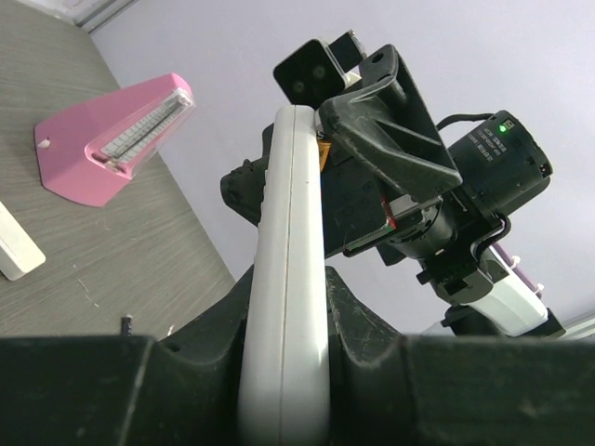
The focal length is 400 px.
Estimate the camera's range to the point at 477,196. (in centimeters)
27.5 centimeters
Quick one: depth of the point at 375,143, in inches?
6.4 inches
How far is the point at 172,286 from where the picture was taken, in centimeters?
62.9 centimeters
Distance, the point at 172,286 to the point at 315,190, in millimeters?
561 millimeters
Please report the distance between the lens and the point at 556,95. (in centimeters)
74.7 centimeters
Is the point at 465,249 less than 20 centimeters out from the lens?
no
